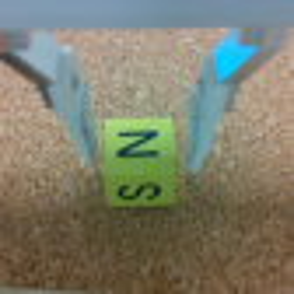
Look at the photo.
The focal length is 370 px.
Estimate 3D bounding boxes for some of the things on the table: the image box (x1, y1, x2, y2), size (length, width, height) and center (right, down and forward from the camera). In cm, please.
1. green letter cube: [102, 119, 175, 206], [4.1, 3.9, 3.5], [-0.7, 0.8, 19.3] cm

